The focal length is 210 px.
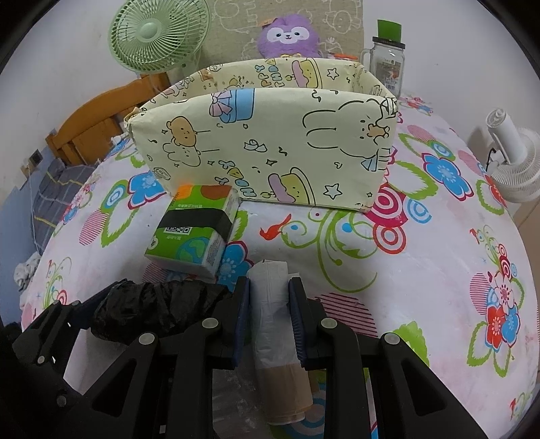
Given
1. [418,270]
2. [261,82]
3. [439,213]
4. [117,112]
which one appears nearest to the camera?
[418,270]

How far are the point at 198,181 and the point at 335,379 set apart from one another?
0.530 ft

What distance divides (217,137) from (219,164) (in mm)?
24

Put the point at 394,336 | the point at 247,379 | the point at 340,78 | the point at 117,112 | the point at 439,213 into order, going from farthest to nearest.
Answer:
the point at 117,112, the point at 340,78, the point at 439,213, the point at 247,379, the point at 394,336

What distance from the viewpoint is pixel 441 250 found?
0.420 ft

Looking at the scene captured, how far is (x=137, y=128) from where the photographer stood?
0.385 feet

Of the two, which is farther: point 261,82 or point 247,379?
point 261,82

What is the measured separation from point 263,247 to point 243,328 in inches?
2.95

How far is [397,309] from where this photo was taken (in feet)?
0.366

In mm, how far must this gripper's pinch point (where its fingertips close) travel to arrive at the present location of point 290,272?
18

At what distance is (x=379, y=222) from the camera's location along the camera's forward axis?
0.152 m

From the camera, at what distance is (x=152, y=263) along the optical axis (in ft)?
0.509

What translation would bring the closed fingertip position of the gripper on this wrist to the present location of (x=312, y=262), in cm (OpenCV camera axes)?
(2.9, -1.5, 1.1)

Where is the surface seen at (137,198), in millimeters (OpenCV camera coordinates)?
(-158, -40, 212)

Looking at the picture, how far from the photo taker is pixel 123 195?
22.2 centimetres

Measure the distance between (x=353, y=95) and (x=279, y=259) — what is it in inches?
4.52

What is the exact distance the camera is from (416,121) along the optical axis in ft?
0.848

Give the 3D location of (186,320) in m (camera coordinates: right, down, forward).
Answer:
(-0.049, 0.053, 0.108)

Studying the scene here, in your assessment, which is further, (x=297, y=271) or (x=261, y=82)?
(x=261, y=82)

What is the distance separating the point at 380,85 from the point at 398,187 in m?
0.105

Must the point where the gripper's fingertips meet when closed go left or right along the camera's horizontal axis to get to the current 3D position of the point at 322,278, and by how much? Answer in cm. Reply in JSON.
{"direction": "right", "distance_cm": 3.5}

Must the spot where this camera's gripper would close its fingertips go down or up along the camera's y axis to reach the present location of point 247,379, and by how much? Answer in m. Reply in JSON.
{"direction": "down", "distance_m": 0.051}

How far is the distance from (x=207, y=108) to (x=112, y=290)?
0.473 ft

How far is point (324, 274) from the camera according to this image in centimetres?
13.4

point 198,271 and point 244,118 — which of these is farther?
point 198,271

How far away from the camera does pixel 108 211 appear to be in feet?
0.683

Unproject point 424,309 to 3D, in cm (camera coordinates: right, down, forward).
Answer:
(10.8, 5.4, 10.7)
